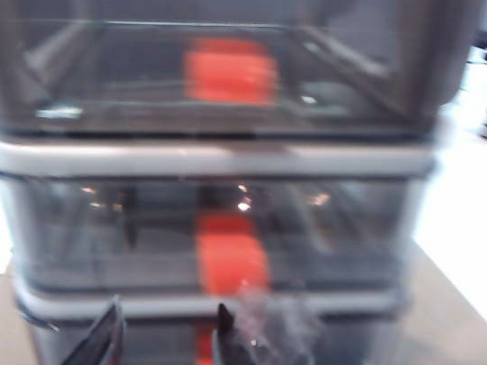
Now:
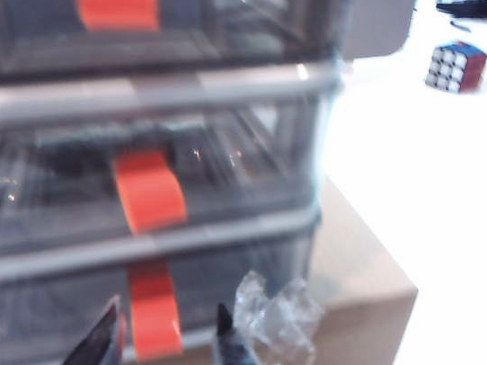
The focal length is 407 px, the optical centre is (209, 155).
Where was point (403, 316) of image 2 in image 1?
out of view
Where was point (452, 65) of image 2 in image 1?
out of view
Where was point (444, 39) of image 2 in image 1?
out of view
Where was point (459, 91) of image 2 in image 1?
out of view
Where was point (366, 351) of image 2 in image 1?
out of view
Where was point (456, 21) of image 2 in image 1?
out of view
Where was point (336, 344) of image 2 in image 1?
out of view
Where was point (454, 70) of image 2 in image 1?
out of view
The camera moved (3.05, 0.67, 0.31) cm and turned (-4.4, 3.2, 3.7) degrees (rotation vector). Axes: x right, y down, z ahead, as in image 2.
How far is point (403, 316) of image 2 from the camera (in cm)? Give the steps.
In image 1: out of view, so can't triangulate
Depth by eye ≈ 19.5 cm
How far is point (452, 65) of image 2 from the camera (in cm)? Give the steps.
In image 1: out of view, so can't triangulate
Depth by eye ≈ 62.3 cm
